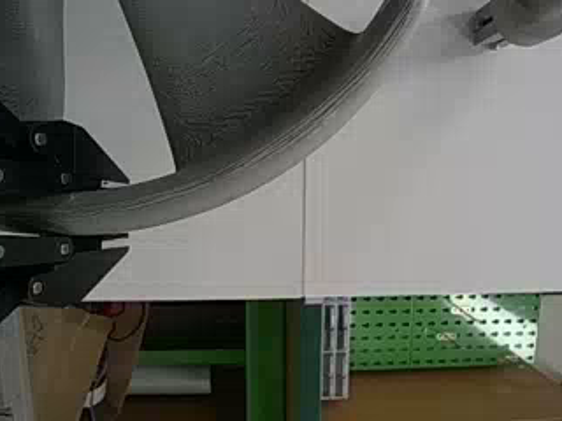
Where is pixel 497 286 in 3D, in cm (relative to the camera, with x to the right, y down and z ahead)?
(25.2, 8.9, 43.7)

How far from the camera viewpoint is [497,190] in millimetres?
424

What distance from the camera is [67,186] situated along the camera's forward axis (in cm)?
11.7

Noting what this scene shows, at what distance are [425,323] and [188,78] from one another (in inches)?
56.24

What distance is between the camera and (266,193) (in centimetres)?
40.6

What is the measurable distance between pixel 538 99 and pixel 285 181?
0.295 m

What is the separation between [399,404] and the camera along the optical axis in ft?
3.951

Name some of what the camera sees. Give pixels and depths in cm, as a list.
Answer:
- grey wheel [259,162]: 11.5 cm

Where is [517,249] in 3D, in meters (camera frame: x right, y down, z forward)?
(0.272, 0.046, 0.434)

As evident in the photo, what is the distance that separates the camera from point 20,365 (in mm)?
689

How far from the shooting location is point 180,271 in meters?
0.408

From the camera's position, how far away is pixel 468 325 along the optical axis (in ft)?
4.536

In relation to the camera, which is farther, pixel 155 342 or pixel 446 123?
pixel 155 342

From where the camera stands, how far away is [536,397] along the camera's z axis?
1265mm

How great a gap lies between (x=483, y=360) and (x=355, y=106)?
1590 mm

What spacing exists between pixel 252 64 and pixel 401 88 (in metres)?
0.308

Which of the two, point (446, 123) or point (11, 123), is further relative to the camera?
point (446, 123)

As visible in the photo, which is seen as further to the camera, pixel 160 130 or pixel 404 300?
pixel 404 300
